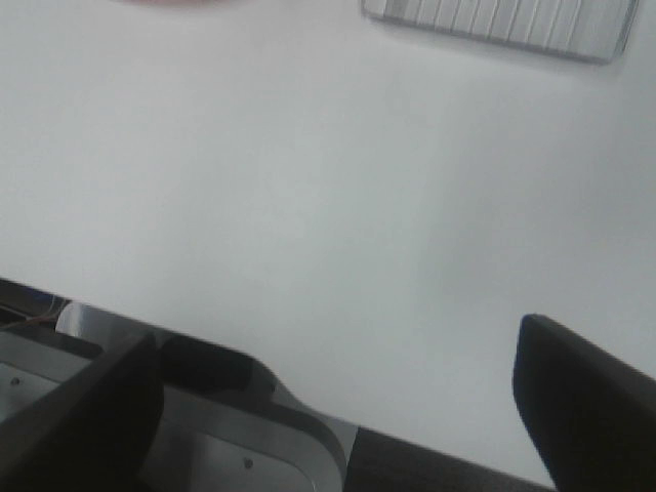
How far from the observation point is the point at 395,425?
1.106ft

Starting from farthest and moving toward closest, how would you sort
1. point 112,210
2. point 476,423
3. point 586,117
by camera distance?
point 112,210
point 476,423
point 586,117

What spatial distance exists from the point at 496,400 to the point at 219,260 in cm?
20.1

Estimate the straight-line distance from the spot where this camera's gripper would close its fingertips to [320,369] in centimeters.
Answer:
23.2

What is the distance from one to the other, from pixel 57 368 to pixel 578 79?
38.9 centimetres

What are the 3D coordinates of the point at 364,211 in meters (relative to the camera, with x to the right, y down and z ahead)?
(0.023, -0.010, 0.328)

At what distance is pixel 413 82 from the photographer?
1.037 feet

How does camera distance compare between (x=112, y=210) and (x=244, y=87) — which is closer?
(x=244, y=87)

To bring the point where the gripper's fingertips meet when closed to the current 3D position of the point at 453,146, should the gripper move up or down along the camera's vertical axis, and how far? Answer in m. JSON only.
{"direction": "up", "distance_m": 0.081}

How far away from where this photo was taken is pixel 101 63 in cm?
35.2

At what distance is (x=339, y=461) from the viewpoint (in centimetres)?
34.0

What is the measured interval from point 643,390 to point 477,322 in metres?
0.242

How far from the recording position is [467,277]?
0.320m

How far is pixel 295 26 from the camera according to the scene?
1.071 ft

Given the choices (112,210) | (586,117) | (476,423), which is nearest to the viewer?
(586,117)

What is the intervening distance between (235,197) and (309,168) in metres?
0.054

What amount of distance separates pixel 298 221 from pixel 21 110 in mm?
216

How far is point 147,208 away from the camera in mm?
356

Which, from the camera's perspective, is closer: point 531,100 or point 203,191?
point 531,100

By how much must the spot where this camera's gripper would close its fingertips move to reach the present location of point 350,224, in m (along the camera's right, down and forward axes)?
(0.014, -0.032, 0.210)

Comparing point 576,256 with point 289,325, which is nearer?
point 576,256

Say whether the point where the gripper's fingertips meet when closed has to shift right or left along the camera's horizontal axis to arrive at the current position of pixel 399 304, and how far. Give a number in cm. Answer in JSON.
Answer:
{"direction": "right", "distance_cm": 4.6}

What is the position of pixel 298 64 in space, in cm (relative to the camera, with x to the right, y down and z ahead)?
(-1.9, -10.4, 32.8)

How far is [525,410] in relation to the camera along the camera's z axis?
0.113 metres

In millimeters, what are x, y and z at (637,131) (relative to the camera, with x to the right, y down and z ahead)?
(177, -54, 296)

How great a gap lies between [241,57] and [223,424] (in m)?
0.242

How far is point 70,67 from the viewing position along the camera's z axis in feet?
1.171
